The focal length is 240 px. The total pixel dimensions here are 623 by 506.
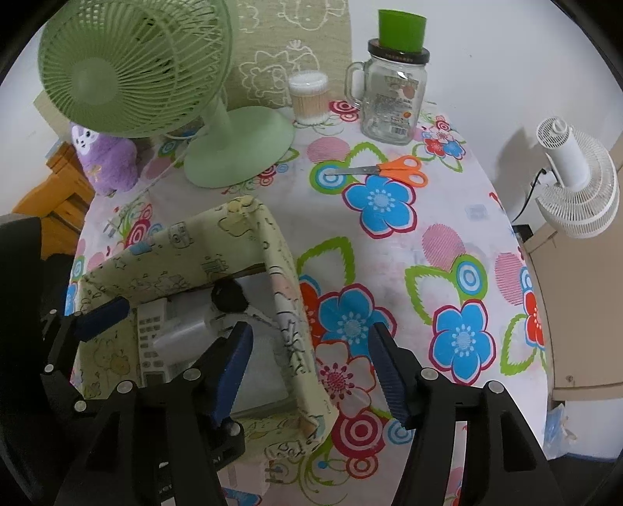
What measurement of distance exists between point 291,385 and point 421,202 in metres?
0.23

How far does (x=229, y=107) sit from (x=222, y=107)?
0.404 ft

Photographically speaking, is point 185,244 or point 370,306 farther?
point 370,306

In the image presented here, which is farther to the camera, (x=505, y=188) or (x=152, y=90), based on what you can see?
(x=505, y=188)

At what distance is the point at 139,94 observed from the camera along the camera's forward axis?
115 millimetres

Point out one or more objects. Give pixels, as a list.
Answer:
- glass mug jar (393, 101)
- green cup (401, 25)
- white fan (572, 182)
- green desk fan (155, 78)

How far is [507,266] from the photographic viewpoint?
21.0cm

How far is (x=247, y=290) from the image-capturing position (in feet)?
0.73

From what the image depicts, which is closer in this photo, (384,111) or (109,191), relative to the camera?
(384,111)

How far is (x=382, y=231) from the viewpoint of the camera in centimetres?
24.1

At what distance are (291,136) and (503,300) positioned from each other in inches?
13.47

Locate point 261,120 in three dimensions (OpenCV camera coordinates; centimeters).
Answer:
(-7.1, -21.4, 30.0)

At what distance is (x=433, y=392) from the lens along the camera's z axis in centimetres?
6.4

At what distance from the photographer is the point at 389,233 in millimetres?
239

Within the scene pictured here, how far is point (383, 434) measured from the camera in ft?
0.56

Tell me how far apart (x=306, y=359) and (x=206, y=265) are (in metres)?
0.12

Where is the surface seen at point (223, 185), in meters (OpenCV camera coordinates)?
(-0.113, -0.106, 0.287)

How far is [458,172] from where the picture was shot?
26.3cm
